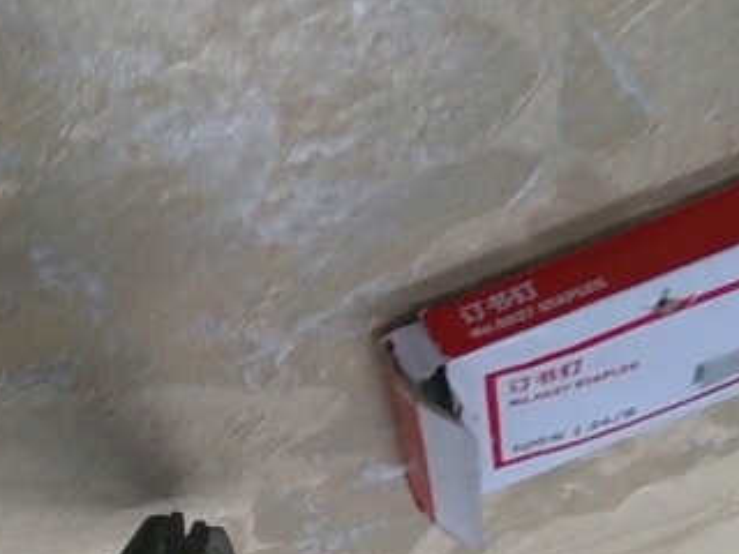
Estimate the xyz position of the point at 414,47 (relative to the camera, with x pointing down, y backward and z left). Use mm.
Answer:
(-24, -111, -4)

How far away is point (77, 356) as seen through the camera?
0.12 meters

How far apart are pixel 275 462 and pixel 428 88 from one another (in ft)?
0.22

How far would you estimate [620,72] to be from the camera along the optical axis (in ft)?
0.41

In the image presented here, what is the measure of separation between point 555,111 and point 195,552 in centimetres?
6.9

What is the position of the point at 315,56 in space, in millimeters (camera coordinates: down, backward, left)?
(-23, -107, 6)

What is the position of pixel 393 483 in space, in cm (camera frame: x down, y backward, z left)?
(3.6, -17.1, -0.4)

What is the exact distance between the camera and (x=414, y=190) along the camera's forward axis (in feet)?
0.41

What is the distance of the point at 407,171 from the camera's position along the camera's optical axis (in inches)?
4.83

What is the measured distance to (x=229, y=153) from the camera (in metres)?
0.11

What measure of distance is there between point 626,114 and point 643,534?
12.6 cm

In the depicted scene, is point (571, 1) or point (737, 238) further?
point (737, 238)

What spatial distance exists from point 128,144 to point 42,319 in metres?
0.03

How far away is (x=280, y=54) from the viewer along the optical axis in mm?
104

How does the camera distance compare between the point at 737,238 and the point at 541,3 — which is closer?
the point at 541,3

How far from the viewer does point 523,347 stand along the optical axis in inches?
5.38

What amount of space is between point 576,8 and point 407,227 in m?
0.03

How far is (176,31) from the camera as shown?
0.322ft

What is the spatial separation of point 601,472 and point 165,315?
0.11 m

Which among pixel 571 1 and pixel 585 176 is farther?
pixel 585 176

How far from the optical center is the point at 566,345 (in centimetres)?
14.0
